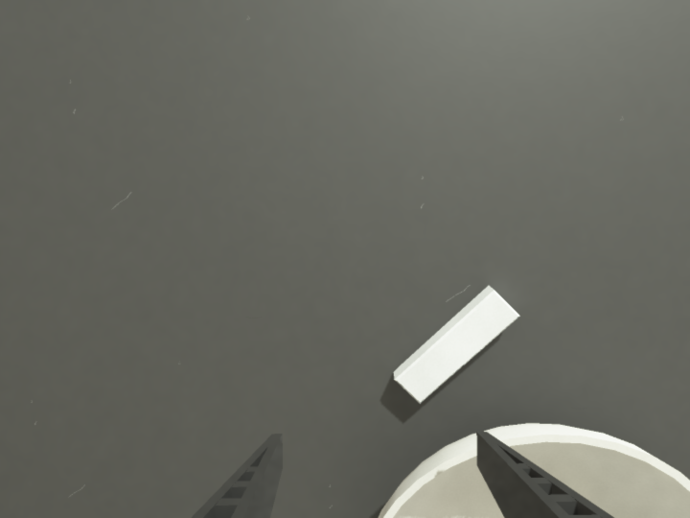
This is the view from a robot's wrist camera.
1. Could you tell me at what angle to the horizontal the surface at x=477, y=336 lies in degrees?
0°
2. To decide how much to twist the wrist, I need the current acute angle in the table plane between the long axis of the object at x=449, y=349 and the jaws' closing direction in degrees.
45°
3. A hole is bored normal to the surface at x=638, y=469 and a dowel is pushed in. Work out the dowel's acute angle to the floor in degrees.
39°
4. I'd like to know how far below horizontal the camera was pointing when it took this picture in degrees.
79°
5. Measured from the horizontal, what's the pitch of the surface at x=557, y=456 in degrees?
28°
